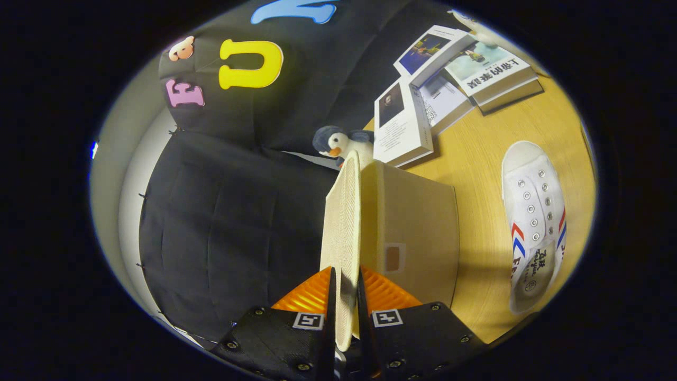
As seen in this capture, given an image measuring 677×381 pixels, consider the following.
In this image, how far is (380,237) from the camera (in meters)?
0.165

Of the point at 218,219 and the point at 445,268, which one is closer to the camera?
the point at 445,268

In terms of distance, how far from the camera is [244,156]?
95.6cm

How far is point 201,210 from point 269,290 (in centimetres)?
66.2

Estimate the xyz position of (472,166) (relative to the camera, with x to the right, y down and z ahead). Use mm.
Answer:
(219, -61, 236)

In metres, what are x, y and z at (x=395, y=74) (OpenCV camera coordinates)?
(0.186, -0.511, 0.459)

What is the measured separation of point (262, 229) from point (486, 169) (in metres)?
0.996

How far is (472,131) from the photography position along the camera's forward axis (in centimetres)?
23.2

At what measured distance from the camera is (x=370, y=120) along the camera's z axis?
0.729m

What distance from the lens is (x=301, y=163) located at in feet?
3.570

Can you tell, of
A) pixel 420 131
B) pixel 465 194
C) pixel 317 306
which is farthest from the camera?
pixel 420 131

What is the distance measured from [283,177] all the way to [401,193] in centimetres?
94.4

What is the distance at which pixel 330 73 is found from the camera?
1.618 ft

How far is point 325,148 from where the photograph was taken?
46.7 centimetres

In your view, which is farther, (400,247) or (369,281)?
(400,247)

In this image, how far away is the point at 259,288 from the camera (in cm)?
76.5

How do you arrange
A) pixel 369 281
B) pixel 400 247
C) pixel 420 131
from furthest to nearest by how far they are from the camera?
pixel 420 131, pixel 400 247, pixel 369 281

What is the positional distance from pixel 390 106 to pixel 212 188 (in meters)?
1.042

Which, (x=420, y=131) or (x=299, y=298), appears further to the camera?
(x=420, y=131)

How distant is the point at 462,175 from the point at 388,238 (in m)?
0.207

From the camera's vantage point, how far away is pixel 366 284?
104 millimetres

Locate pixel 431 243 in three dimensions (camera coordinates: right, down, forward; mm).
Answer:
(114, 70, 200)
